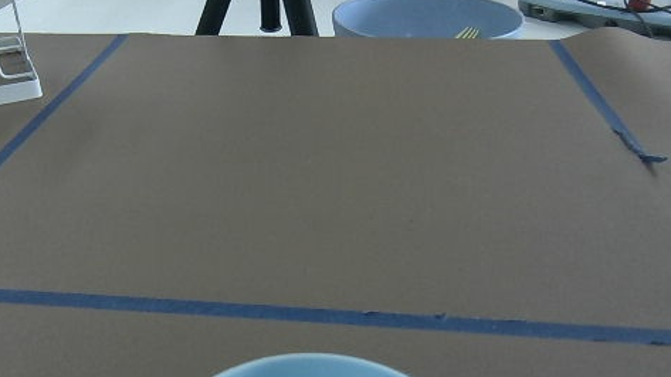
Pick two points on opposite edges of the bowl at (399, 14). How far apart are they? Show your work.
True size ≈ 19.6 cm
Edge pixels: (332, 14), (521, 14)
Size in pixels = 521 − 332 = 189 px
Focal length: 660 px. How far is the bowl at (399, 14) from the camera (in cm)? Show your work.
Depth = focal length × true size / size in pixels = 660 × 19.6 / 189 = 68.4 cm
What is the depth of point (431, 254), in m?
0.327
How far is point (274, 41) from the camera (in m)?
0.607
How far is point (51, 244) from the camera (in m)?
0.344
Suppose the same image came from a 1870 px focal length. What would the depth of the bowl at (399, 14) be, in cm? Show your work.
Depth = focal length × true size / size in pixels = 1870 × 19.6 / 189 = 193.9 cm
